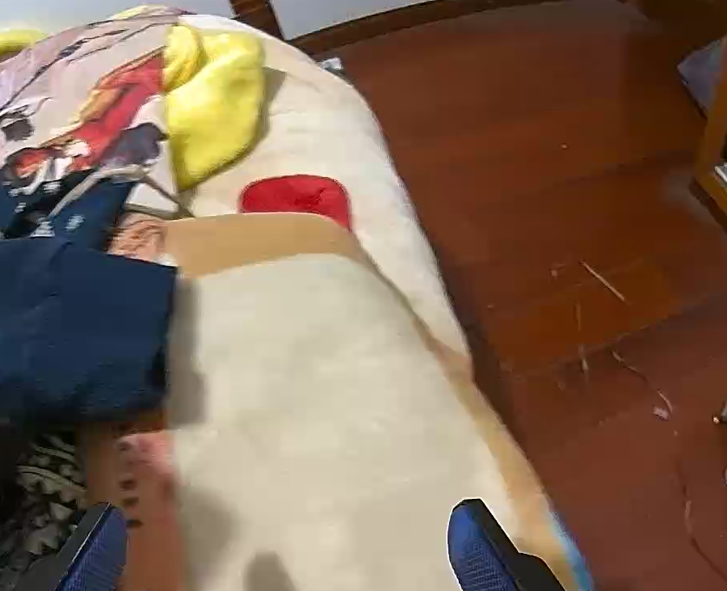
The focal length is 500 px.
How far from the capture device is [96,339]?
178 mm

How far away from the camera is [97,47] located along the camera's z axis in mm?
466

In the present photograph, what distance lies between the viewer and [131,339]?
182mm

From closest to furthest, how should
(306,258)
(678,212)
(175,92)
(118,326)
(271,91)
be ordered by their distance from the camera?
(118,326)
(306,258)
(175,92)
(271,91)
(678,212)

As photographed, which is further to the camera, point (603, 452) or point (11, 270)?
point (603, 452)

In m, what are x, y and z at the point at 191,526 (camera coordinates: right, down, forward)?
(-0.060, 0.081, 0.154)

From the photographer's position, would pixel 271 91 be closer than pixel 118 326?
No

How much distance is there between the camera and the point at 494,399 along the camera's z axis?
0.763 m

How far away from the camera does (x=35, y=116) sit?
0.401 metres

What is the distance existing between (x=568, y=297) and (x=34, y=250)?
837 mm

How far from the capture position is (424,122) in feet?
3.907

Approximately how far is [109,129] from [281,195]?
0.524ft

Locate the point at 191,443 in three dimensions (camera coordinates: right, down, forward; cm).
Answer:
(-6.5, 5.5, 17.4)

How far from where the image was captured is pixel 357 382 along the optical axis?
20.0 centimetres

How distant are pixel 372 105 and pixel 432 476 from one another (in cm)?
123.1

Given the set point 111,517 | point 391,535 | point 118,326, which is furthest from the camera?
point 118,326

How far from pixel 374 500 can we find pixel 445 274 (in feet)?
2.526

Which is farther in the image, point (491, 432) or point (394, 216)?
point (394, 216)

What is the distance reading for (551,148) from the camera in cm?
108.0

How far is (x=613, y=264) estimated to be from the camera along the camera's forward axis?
0.873 meters

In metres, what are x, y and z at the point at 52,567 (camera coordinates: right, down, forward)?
(-0.059, 0.051, 0.071)

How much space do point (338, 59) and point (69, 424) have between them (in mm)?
1511

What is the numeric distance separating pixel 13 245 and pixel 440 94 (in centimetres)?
123.8
